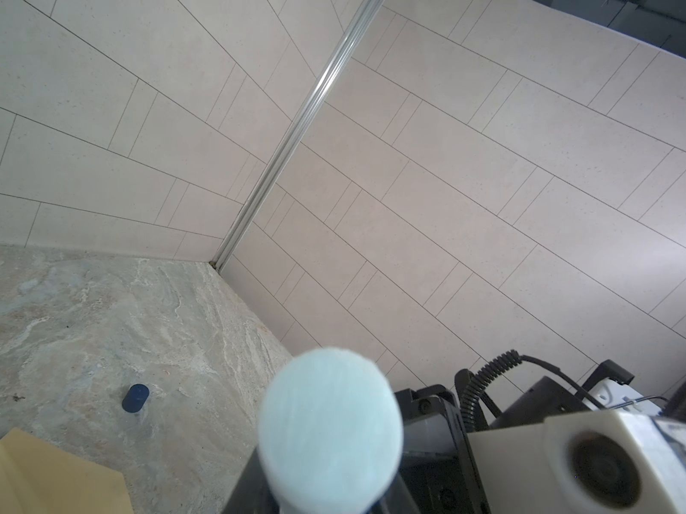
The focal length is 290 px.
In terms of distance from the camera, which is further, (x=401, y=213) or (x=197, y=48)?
(x=401, y=213)

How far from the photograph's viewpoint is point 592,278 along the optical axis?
64.1 cm

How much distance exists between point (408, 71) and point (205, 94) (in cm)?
49.9

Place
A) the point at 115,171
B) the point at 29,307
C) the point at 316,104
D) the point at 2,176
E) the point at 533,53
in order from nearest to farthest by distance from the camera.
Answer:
the point at 29,307 → the point at 2,176 → the point at 115,171 → the point at 533,53 → the point at 316,104

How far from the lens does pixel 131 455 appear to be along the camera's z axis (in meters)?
0.309

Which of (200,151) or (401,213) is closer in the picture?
(200,151)

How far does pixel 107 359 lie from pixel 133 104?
409mm

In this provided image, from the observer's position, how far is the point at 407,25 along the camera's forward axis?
780mm

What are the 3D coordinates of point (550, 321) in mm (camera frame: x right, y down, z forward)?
(435, 131, 653)

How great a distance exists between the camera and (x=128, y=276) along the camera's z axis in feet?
1.820

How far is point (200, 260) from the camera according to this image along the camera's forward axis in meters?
0.837

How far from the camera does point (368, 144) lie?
31.06 inches

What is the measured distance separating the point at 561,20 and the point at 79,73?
3.020ft

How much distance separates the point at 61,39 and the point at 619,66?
0.979m

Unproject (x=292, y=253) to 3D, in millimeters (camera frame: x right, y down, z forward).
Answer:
(-155, -6, 833)

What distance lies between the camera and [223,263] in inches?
34.94

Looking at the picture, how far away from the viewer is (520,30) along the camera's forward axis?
2.326 feet

